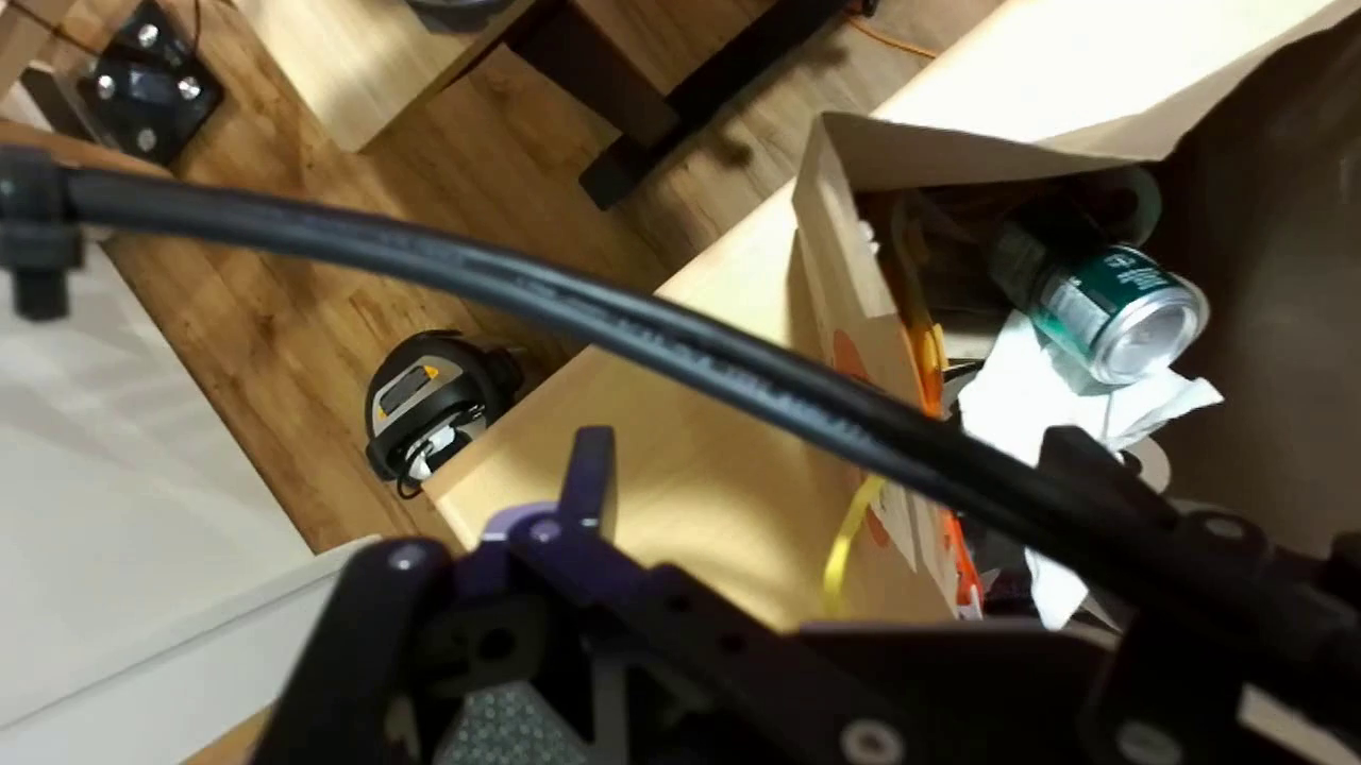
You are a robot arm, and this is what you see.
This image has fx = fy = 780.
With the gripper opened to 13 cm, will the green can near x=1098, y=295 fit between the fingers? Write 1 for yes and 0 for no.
1

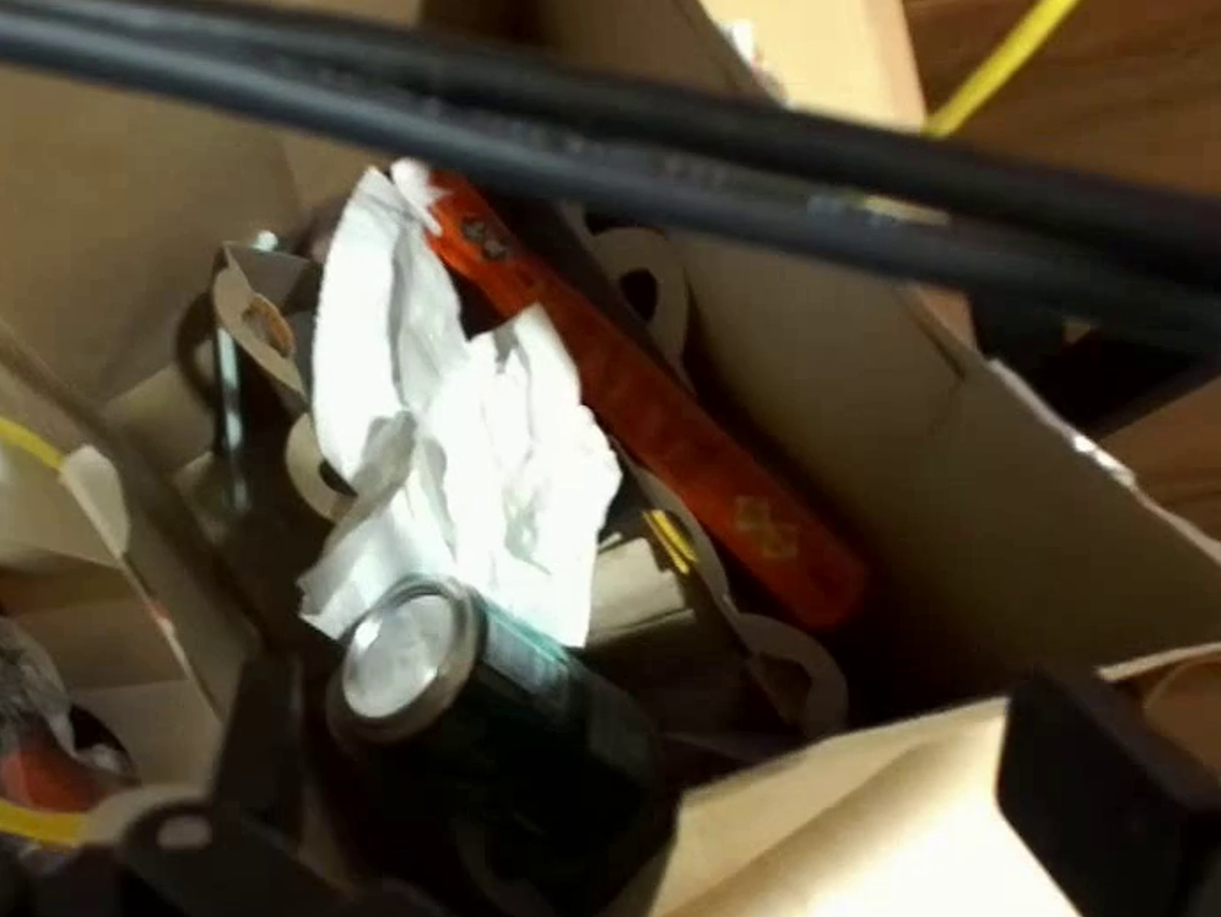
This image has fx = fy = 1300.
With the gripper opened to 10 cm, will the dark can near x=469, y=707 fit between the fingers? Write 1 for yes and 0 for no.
1

